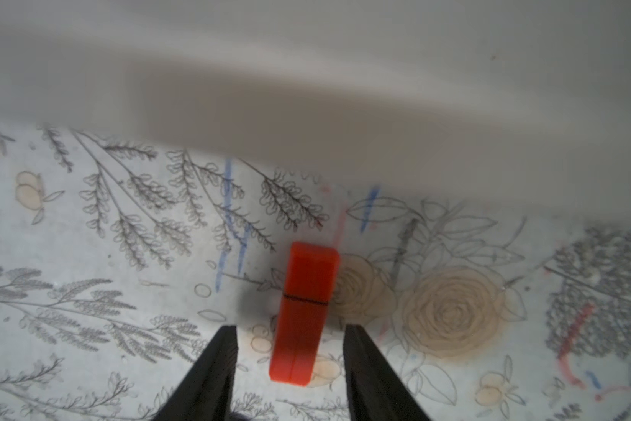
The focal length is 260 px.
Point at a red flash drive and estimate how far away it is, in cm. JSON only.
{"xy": [312, 262], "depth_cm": 8.7}
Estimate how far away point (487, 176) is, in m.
0.084
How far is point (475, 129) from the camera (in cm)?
8.0
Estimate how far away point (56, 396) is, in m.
0.120
